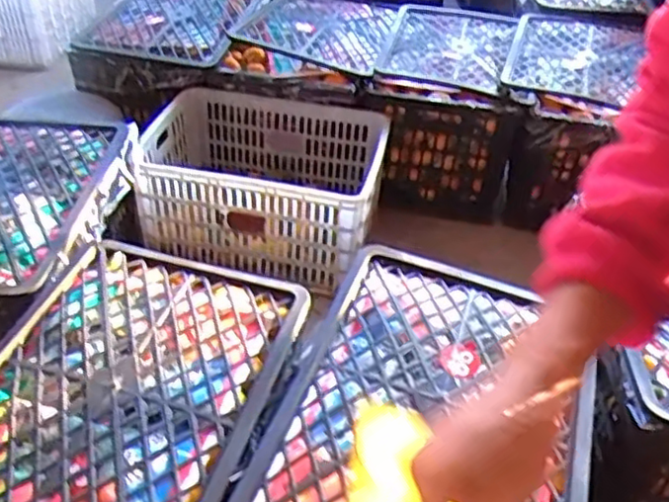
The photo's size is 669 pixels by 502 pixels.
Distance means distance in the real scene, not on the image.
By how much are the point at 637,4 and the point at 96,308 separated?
201.3 centimetres

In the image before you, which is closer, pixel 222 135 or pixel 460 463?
pixel 460 463

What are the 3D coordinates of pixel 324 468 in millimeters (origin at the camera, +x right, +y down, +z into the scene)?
(-11, 241, 740)

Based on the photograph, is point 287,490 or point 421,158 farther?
point 421,158

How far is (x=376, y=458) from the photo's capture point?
47.2cm

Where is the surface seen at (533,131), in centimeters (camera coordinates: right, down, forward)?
(45.2, -27.1, 153.4)

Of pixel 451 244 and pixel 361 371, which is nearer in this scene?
pixel 361 371

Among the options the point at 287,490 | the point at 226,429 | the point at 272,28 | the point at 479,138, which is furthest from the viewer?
the point at 272,28

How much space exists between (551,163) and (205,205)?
802 millimetres

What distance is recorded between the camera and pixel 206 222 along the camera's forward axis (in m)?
1.46

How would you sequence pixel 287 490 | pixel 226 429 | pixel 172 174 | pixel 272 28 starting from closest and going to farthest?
pixel 287 490 < pixel 226 429 < pixel 172 174 < pixel 272 28

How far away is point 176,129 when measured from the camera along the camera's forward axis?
5.362ft

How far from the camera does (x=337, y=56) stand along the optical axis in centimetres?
165.1

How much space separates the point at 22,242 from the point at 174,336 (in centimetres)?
38.9

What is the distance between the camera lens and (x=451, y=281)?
100.3 centimetres

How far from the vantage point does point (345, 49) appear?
1.69 metres

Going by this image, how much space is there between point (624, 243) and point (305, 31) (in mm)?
1508

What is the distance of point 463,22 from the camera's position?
1882 mm

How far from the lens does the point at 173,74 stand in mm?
1695

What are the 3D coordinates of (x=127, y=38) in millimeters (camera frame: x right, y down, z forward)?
(-549, -566, 1765)

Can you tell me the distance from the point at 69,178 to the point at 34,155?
0.14m

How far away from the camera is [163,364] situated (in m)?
0.87

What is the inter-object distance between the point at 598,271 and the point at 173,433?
0.58 m
